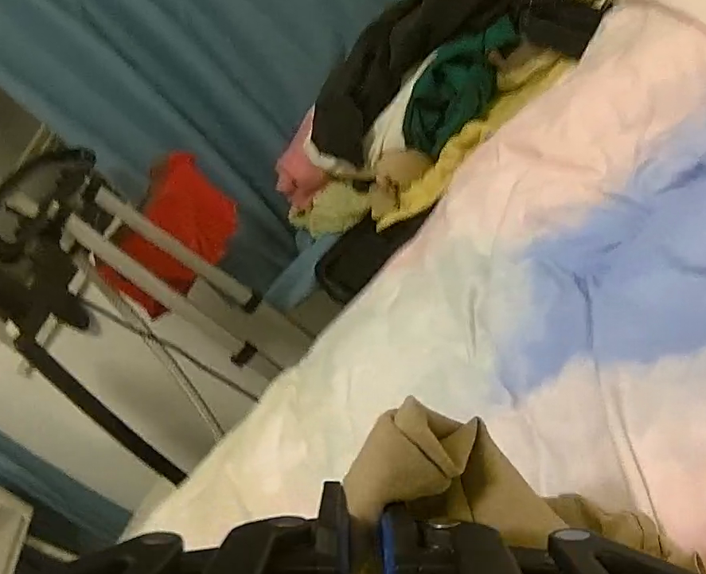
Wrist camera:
Where along the depth axis is the spot at pixel column 385, row 229, counting from the camera?
a. 445 mm b. 695 mm c. 1084 mm d. 1691 mm
c. 1084 mm

Report the depth value at the spot at pixel column 60, row 432.
a. 3254 mm b. 1646 mm c. 12730 mm d. 6437 mm
b. 1646 mm

I'd like the distance from the camera to the spot at pixel column 509, row 400.
a. 322 mm b. 149 mm c. 69 mm
a. 322 mm

